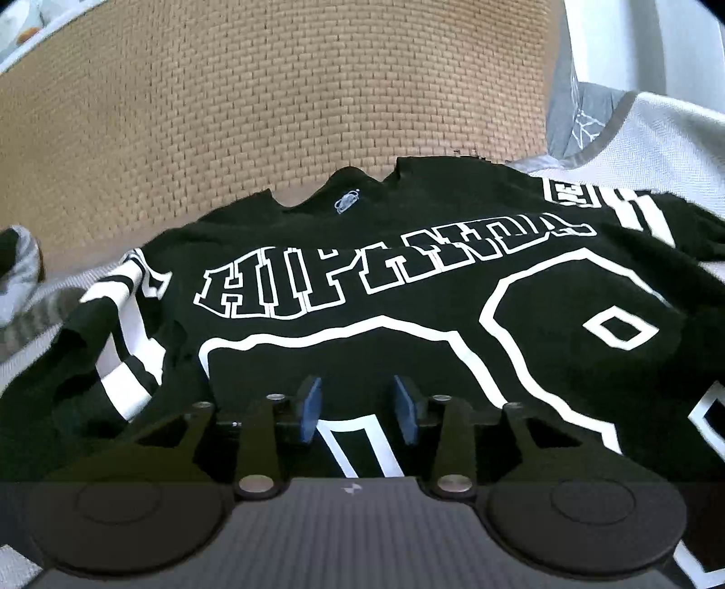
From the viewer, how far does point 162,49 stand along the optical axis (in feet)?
0.933

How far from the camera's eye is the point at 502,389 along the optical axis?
13.7 cm

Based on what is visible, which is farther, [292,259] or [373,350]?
[292,259]

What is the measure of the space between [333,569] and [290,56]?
460 millimetres

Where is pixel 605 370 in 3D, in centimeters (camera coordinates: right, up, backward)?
(11.8, -3.1, -13.1)

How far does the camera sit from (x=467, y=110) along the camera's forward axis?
0.389 metres

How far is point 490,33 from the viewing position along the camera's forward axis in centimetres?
35.4

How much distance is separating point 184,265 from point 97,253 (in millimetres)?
236

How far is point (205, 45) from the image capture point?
29.8 centimetres

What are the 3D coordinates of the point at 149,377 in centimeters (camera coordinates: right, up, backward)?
(-11.0, -3.7, -15.0)

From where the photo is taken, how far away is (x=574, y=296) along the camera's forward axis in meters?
0.176

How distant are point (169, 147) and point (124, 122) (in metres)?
0.083

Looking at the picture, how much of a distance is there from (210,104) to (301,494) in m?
0.429

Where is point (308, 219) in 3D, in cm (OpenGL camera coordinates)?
(-4.6, 7.8, -29.7)

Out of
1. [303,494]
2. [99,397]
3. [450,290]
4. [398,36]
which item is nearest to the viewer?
[303,494]

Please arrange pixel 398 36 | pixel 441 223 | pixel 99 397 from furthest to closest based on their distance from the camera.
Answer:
1. pixel 398 36
2. pixel 441 223
3. pixel 99 397

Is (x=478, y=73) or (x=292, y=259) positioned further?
(x=478, y=73)

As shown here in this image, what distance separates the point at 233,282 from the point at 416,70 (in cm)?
36.1

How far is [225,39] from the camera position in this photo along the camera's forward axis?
0.986 feet

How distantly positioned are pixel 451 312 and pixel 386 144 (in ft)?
0.946

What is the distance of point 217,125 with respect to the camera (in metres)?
0.344

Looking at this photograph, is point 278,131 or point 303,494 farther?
point 278,131

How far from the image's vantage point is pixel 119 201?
34.7cm
